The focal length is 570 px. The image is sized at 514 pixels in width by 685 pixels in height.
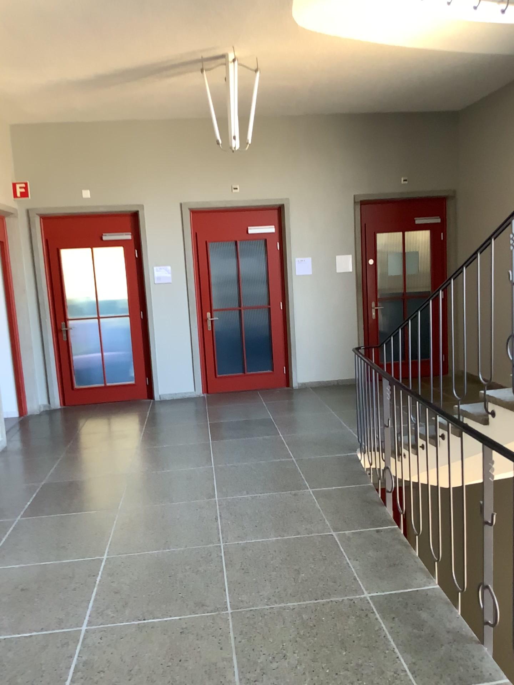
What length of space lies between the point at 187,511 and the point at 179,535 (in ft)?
1.13

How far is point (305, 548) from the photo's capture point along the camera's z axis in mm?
3287

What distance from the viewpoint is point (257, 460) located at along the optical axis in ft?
15.8

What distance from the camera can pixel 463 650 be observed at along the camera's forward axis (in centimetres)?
238

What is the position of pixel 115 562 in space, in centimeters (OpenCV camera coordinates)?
(-80, 129, 323)

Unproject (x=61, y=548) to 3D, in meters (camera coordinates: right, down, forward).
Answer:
(-1.17, 1.29, 3.42)

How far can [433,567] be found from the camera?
112 inches

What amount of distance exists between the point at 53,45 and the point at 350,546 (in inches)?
165

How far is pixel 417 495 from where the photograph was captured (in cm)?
313

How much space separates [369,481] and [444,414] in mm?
1293

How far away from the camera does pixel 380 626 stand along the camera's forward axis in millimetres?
2555

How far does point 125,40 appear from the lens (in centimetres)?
438

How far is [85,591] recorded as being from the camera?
9.70ft

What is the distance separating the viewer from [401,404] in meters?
3.71

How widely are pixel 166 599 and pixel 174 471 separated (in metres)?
1.83

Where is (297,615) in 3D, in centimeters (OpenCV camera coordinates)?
(19, 131, 266)
